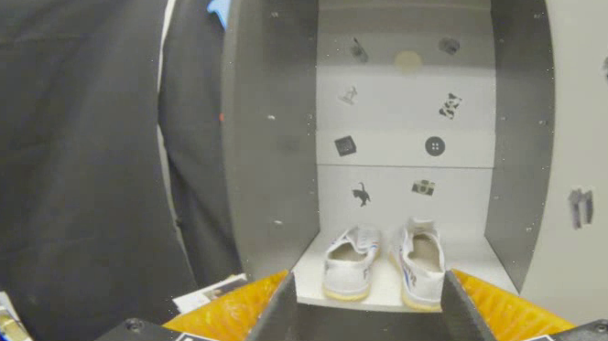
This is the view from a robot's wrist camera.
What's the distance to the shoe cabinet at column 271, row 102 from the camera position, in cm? 40.7
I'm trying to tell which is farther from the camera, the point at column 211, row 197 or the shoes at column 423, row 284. point at column 211, row 197
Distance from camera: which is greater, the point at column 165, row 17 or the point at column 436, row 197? point at column 165, row 17
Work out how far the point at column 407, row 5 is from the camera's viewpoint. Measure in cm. 50.1
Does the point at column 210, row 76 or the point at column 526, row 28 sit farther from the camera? point at column 210, row 76
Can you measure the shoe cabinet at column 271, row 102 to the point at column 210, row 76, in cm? 69.4
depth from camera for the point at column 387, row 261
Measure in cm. 48.1
